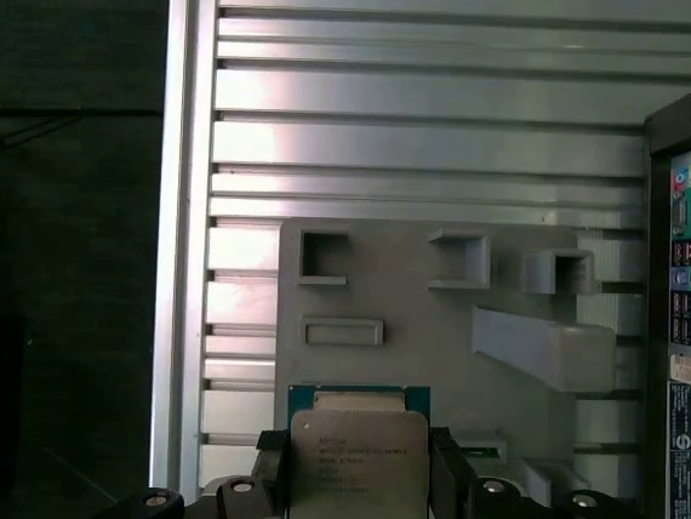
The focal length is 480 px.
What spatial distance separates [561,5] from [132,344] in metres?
1.13

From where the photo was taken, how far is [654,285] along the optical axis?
0.35 metres

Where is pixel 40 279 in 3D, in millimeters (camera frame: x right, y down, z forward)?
(-762, 50, 1168)

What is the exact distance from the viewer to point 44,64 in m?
1.20

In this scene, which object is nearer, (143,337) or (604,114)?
(604,114)

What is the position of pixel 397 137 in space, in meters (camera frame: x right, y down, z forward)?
(0.038, -0.091, 0.362)

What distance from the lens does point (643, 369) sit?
0.35 metres

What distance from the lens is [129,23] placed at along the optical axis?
1.22 meters

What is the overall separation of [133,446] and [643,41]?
125.0 cm

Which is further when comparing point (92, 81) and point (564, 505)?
point (92, 81)

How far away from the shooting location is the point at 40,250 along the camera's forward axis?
1.17 m

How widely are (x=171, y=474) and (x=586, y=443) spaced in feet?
1.01

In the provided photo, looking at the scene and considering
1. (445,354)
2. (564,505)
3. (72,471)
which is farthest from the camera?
(72,471)

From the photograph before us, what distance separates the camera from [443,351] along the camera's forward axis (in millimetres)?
351

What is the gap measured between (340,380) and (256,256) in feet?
0.36

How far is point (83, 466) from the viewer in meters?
1.15

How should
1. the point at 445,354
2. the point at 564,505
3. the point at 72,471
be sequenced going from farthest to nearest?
the point at 72,471 > the point at 445,354 > the point at 564,505

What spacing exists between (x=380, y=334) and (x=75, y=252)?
1.09 m

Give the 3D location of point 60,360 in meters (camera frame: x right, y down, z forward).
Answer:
(-0.706, 0.250, 1.157)

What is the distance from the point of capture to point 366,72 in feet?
1.20

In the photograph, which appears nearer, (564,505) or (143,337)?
(564,505)

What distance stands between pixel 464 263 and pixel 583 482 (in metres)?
0.16

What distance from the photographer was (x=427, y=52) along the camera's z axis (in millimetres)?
365
